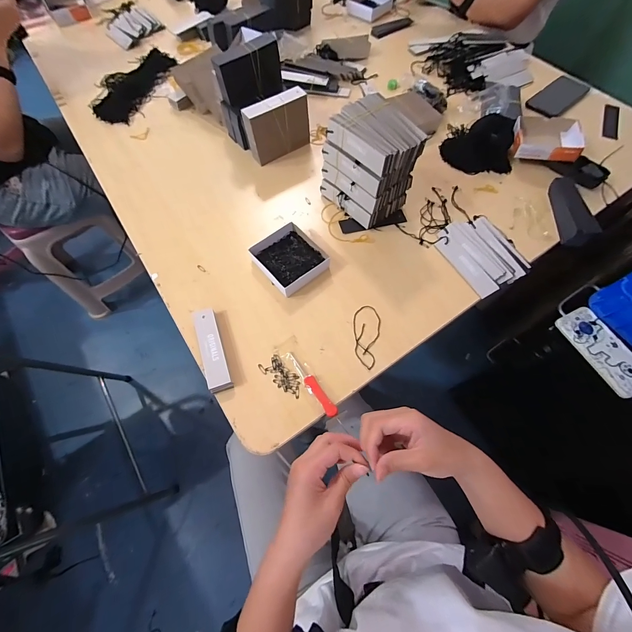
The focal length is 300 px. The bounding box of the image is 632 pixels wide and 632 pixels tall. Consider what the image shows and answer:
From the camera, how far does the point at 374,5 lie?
90.9 centimetres

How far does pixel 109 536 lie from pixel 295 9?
1.676 metres

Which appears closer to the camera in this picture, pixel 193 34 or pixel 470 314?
pixel 193 34

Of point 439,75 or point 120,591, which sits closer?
point 439,75

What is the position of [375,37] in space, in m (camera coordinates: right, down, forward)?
(0.164, -0.767, 0.831)

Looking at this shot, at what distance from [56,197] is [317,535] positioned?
3.481 feet

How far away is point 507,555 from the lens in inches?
12.77

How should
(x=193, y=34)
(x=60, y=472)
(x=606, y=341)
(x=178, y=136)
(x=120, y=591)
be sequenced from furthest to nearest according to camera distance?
1. (x=60, y=472)
2. (x=120, y=591)
3. (x=193, y=34)
4. (x=178, y=136)
5. (x=606, y=341)

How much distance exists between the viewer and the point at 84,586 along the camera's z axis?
36.05 inches

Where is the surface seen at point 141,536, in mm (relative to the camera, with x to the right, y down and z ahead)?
(-586, 739, 1012)

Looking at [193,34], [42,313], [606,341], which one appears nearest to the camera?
[606,341]

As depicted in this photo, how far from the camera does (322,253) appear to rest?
20.30 inches

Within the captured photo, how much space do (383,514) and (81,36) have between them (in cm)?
142.4

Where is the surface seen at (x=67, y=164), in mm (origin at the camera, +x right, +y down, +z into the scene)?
(-702, -428, 853)

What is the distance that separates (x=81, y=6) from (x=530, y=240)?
1.348 meters

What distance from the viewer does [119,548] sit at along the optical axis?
97.8 centimetres

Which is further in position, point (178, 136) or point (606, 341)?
point (178, 136)

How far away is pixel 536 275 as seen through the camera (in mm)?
984

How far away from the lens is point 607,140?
666mm

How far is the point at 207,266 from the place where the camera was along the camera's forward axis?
1.723 ft

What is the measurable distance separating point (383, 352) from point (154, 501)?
3.505ft

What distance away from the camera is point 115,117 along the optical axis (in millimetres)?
693

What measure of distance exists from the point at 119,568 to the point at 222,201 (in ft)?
3.871
